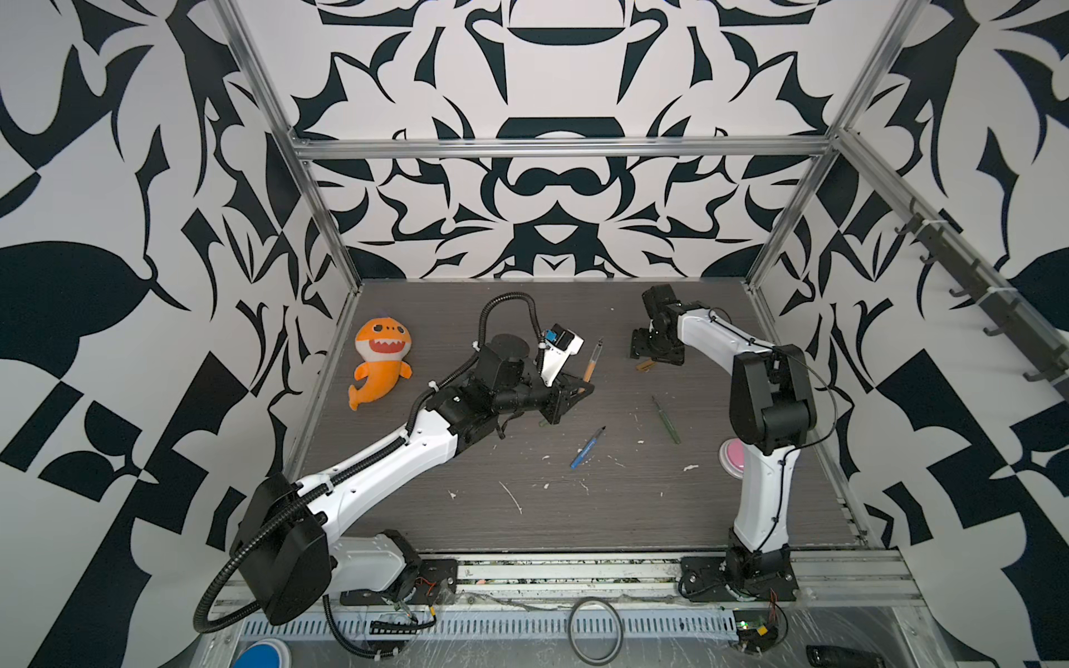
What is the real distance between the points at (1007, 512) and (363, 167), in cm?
132.9
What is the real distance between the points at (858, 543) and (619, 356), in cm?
59.4
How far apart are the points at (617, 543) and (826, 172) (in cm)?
95.7
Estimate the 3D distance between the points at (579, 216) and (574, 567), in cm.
82.1
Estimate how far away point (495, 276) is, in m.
1.294
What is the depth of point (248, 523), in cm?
42.7
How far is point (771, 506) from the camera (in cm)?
61.5
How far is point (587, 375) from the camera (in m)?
0.718
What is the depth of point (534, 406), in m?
0.655
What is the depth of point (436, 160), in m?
1.003
